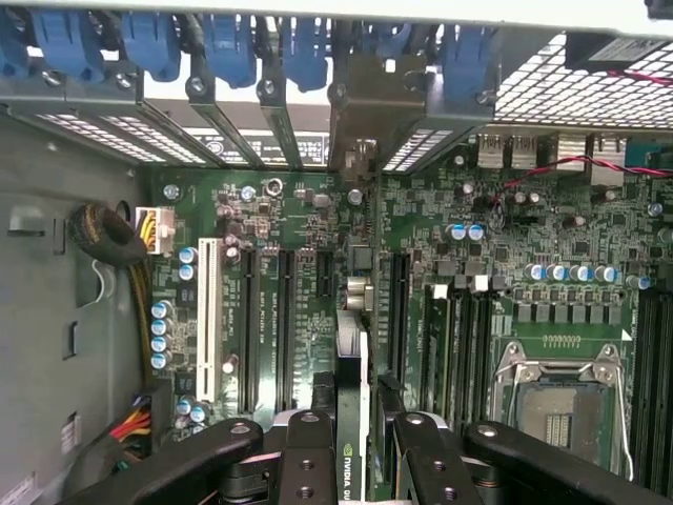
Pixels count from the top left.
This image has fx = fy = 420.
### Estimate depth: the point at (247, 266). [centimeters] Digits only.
22.2

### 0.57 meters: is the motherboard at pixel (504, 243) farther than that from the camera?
no

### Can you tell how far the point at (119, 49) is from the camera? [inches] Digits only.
4.4

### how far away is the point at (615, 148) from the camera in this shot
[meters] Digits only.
0.200

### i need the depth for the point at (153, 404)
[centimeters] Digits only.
20.6

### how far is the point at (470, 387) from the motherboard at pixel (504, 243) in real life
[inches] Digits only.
3.3

